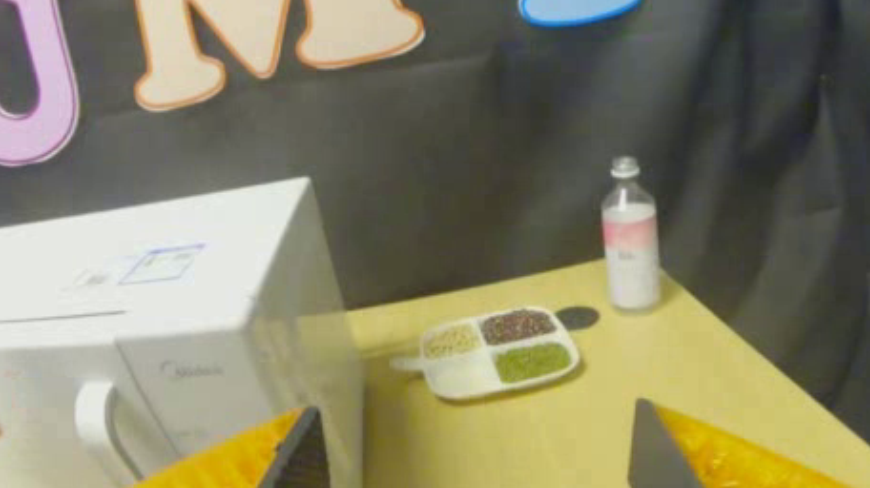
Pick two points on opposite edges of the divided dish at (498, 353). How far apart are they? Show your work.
Real size ~ 16.4 cm
Edge pixels: (418, 371), (573, 338)
Apparent size = sqrt((573 - 418)**2 + (371 - 338)**2) = 158 px
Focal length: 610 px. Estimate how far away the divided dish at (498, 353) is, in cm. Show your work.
Depth = focal length * real size / apparent size = 610 * 16.4 / 158 = 63.3 cm
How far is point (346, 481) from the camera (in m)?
0.376
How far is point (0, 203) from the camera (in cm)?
67.7
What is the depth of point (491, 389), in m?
0.541
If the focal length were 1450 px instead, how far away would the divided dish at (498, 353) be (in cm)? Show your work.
Depth = focal length * real size / apparent size = 1450 * 16.4 / 158 = 150.5 cm
